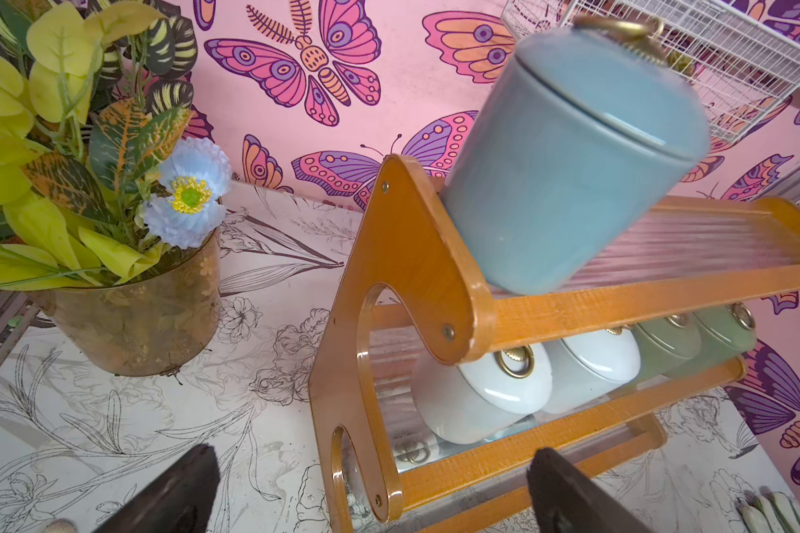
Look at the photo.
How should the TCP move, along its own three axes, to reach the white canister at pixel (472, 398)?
59 mm to the right; 61 mm down; 84 mm forward

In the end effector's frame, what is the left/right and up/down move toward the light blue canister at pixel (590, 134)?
66 mm to the right; 81 mm up

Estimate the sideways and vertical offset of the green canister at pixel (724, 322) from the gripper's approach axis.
333 mm to the right; 82 mm down

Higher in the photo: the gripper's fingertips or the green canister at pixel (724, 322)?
the green canister at pixel (724, 322)

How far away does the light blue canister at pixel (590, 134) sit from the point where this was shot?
99 mm

